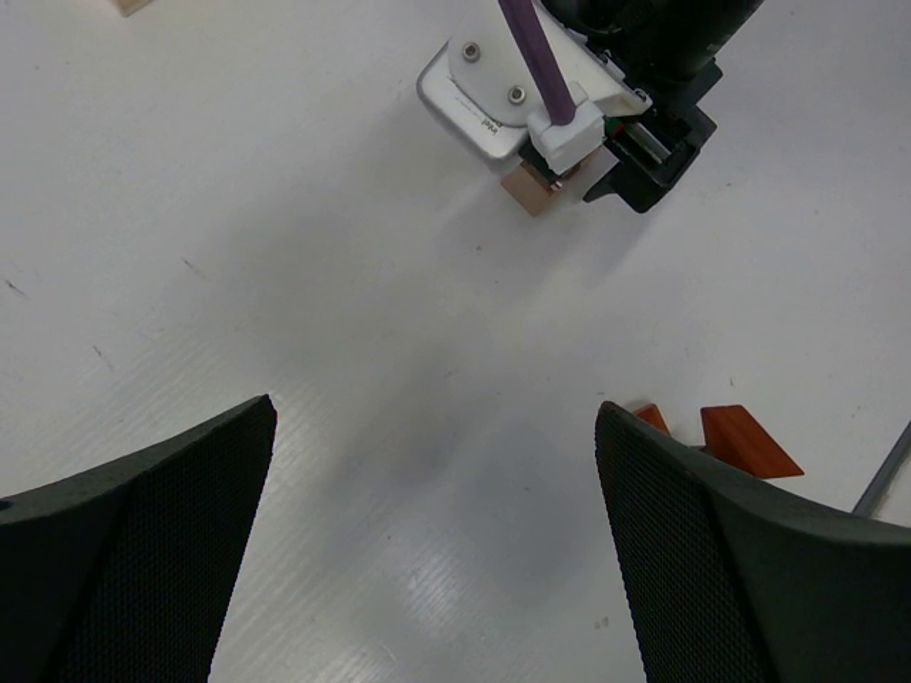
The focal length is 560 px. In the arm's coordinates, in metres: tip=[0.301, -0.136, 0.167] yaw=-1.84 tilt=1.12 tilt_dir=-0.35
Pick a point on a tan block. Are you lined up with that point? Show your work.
Tan block: at (534, 189)
Going straight down, the gripper lands at: (398, 444)
Gap right in the image ≈ 0.073 m
Gap up in the image ≈ 0.146 m
Image right, in the arm's axes = (cos(yaw), sin(yaw)) = (cos(-1.84), sin(-1.84)) = (-0.266, -0.964)
Image up, in the arm's axes = (-sin(yaw), cos(yaw)) = (0.964, -0.266)
Move = gap right · image right + gap up · image up = 0.073 · (-0.266, -0.964) + 0.146 · (0.964, -0.266) = (0.121, -0.109) m
Target = tip + move = (0.301, -0.136) + (0.121, -0.109) = (0.422, -0.245) m
Length of the move = √(0.121² + (-0.109)²) = 0.163 m
Lined up (within 0.02 m)? 0.163 ≥ 0.02, so no
